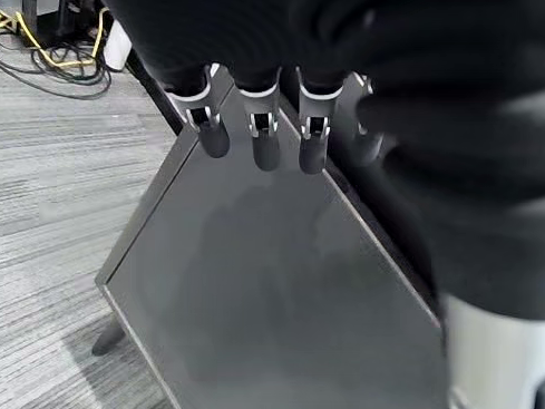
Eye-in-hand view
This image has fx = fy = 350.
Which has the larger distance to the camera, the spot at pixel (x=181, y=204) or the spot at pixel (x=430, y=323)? the spot at pixel (x=181, y=204)
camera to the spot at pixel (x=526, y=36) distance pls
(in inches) 1.8 in
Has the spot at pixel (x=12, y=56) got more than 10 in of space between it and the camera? yes
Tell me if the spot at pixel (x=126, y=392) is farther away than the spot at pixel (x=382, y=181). yes
